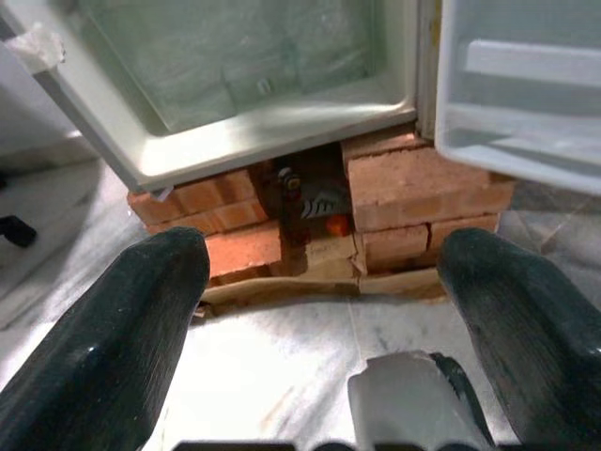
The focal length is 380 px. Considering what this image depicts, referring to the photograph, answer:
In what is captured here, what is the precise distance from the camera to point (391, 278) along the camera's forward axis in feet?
1.884

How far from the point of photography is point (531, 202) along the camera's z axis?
2.227 ft

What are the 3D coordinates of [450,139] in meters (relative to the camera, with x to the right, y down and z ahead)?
(0.152, -0.088, 0.390)

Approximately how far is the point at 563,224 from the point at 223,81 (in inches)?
23.86

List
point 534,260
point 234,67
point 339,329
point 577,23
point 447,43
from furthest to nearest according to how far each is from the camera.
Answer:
1. point 339,329
2. point 234,67
3. point 447,43
4. point 577,23
5. point 534,260

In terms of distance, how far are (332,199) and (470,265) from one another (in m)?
0.678

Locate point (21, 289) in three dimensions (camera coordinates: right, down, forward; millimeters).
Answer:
(-618, 144, 824)

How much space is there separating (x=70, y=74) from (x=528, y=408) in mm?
529

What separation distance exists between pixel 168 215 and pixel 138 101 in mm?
189

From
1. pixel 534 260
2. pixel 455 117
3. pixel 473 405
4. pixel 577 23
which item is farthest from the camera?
pixel 455 117

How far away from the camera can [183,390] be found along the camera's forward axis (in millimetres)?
608

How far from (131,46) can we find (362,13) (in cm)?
30.9

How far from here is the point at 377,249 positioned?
57.2 centimetres

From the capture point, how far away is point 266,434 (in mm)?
544

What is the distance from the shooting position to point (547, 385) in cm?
6.3

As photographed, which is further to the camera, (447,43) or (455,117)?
(455,117)

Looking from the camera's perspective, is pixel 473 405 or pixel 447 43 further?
pixel 447 43

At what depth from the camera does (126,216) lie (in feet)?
2.870

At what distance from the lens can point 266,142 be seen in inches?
21.59

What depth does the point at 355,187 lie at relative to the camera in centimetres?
52.9

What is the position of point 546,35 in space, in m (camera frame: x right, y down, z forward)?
(0.188, -0.146, 0.291)

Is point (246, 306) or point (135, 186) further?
point (246, 306)

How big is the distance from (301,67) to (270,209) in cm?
25.6
